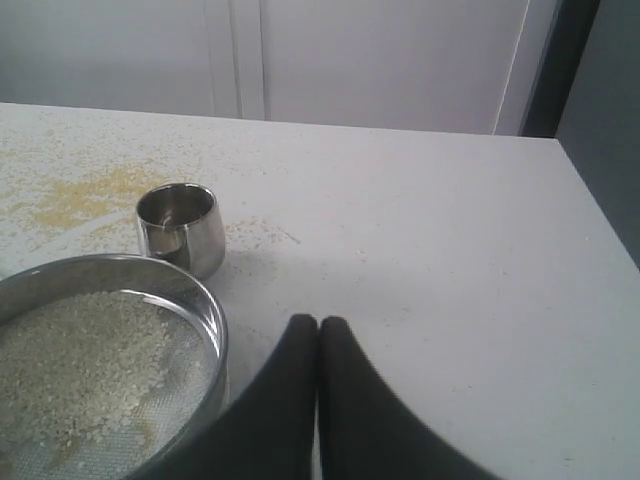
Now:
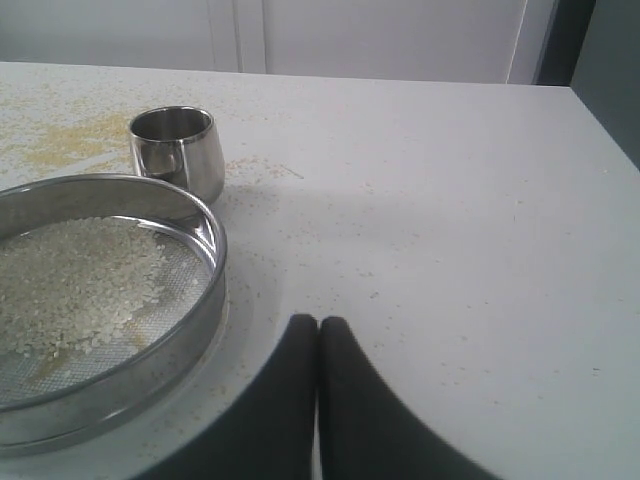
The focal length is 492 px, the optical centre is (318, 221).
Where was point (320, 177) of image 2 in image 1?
[316, 242]
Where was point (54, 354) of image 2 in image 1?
[67, 443]
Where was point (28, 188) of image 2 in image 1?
[38, 270]
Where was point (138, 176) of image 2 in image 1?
[143, 256]
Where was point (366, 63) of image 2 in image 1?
[362, 98]
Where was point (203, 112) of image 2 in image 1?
[206, 190]
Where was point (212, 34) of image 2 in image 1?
[212, 67]
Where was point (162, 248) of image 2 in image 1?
[166, 325]
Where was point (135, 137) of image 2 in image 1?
[141, 220]
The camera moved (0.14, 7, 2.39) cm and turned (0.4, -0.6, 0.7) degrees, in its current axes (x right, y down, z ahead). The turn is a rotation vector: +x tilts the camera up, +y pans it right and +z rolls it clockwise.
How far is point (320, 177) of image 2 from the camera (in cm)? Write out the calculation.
In image 1: (316, 242)
Lens distortion: small
Without the rotation = (316, 242) rotated by (-0.4, 0.6, -0.7) degrees = (321, 245)
Parallax in y = 245 − 177 = 68 px
Pixels from centre = 245 − 221 = 24 px
Depth = (focal length × move down − pixels from centre × move ahead) ÷ parallax = (492 × 7 − 24 × 2.39) ÷ 68 = (3444 − 57.36) ÷ 68 = 3386.64 ÷ 68 = 49.8 cm
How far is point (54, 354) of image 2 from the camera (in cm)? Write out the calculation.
In image 1: (67, 443)
Lens distortion: small
Without the rotation = (67, 443) rotated by (-0.4, 0.6, -0.7) degrees = (75, 449)
Parallax in y = 449 − 354 = 95 px
Pixels from centre = 449 − 221 = 228 px
Depth = (focal length × move down − pixels from centre × move ahead) ÷ parallax = (492 × 7 − 228 × 2.39) ÷ 95 = (3444 − 544.92) ÷ 95 = 2899.08 ÷ 95 = 30.5 cm
